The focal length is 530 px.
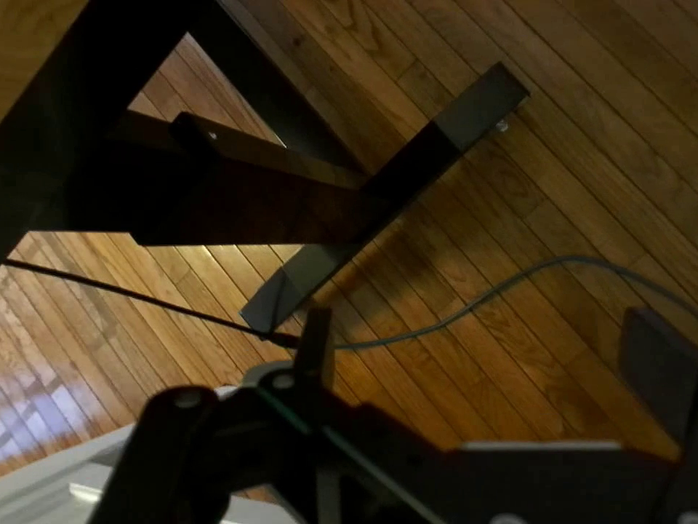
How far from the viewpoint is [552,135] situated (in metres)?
0.995

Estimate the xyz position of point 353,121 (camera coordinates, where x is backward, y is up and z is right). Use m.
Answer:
(-1.134, 0.299, 0.011)

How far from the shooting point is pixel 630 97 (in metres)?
0.951

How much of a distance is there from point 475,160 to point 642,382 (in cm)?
94.0

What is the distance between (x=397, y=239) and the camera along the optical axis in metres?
1.090

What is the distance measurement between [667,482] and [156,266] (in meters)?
1.275

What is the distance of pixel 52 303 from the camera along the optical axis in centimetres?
137.1

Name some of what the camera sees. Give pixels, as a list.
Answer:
- thin gray cable (471, 307)

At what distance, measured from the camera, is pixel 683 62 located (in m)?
0.923

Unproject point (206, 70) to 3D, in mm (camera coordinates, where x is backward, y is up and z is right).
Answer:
(-1238, 437, -322)

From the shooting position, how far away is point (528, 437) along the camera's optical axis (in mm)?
1025

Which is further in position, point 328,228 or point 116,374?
point 116,374

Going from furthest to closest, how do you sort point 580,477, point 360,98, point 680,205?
point 360,98
point 680,205
point 580,477

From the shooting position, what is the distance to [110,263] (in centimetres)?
129.5

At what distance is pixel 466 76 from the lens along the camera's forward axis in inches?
41.18

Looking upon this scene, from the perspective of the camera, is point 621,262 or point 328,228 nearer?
point 328,228

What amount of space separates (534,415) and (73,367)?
109.6cm

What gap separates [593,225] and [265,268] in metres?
0.670
